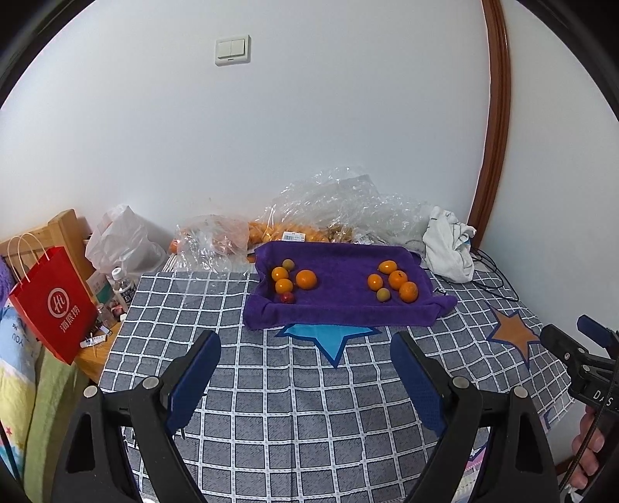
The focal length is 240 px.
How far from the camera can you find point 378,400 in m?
0.287

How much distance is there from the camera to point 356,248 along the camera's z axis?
552mm

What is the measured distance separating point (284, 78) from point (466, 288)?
68.6cm

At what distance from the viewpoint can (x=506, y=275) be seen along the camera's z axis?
22.27 inches

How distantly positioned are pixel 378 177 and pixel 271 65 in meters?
0.425

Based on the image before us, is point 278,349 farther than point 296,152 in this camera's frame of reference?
No

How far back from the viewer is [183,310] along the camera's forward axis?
408 millimetres

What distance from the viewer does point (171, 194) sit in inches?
23.44

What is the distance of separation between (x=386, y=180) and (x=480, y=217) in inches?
15.39

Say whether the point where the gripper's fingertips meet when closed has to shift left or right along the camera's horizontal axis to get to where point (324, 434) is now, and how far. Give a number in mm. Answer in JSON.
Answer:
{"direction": "right", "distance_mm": 25}

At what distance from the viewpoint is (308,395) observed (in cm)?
29.4

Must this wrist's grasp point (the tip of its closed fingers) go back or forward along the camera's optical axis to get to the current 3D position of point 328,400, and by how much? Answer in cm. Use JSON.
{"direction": "forward", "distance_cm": 15.8}

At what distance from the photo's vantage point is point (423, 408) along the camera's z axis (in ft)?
0.235

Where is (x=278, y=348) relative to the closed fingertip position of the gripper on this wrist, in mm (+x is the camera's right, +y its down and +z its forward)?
(-42, 91, 229)

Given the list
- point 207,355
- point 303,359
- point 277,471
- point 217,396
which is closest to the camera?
point 207,355

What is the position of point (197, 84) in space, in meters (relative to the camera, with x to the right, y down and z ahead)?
(-0.276, -0.471, 0.427)

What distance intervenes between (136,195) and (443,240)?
2.900ft

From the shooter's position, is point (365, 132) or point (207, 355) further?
point (365, 132)

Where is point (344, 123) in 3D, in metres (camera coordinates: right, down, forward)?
(0.102, -0.378, 0.530)

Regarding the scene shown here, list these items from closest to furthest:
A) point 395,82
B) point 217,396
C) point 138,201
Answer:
point 217,396 < point 395,82 < point 138,201

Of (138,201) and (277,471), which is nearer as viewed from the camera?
(277,471)

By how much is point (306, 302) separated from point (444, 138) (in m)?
0.626

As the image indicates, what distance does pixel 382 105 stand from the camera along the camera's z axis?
49.9 cm

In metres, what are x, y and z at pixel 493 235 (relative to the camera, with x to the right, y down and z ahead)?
(0.642, -0.115, 0.623)

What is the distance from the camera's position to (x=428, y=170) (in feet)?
1.998

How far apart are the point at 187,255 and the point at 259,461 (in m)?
0.423

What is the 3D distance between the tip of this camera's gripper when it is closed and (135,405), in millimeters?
95
